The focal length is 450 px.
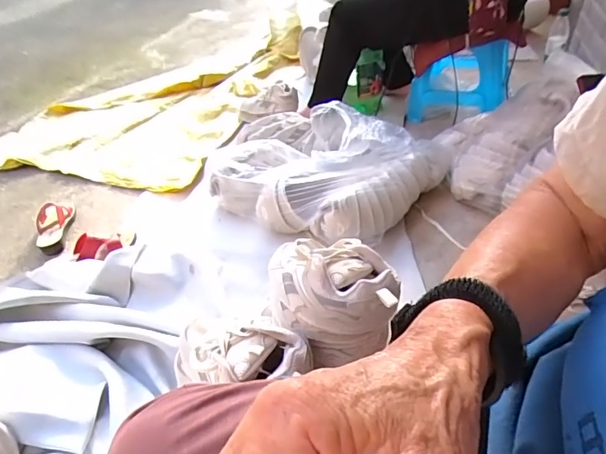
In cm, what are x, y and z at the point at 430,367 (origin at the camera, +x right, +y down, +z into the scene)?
(4.6, 5.0, 16.0)

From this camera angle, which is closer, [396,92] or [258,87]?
[396,92]

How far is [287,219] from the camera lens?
43.15 inches

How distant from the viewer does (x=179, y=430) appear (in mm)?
283

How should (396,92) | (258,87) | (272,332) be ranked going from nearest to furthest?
(272,332)
(396,92)
(258,87)

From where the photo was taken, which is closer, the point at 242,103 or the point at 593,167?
the point at 593,167

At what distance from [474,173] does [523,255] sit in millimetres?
950

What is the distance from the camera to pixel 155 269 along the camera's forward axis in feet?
3.356

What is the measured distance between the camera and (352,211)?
1002 mm

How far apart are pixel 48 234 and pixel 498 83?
1472 mm

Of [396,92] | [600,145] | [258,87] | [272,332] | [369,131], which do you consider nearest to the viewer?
[600,145]

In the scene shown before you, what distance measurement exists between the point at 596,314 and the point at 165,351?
74.8 centimetres

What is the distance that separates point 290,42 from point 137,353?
81.23 inches

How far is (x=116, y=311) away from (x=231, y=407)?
2.401 feet

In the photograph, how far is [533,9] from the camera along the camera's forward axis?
2.057 metres

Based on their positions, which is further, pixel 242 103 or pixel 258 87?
pixel 258 87

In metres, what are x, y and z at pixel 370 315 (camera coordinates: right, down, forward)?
(0.089, 0.117, 0.587)

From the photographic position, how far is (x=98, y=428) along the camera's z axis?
763 millimetres

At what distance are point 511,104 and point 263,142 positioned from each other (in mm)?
691

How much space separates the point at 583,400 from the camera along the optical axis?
0.240 meters

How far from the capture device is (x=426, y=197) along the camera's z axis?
1.194m

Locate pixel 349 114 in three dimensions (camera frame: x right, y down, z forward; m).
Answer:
(0.121, -0.296, 1.174)

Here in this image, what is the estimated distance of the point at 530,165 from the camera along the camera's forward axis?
3.473 feet
